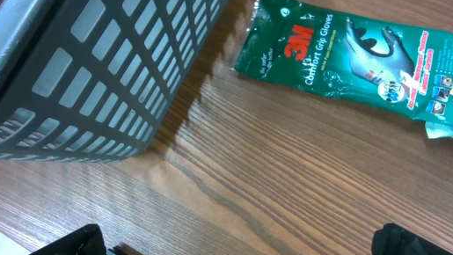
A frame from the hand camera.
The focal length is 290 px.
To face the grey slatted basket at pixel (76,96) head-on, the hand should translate 10.6 centimeters to the left and 1.8 centimeters up.
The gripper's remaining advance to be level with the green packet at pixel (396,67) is 30.0 centimeters.
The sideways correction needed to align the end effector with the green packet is 19.7 centimeters to the right.
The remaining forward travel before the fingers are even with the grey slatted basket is 10.3 centimeters.
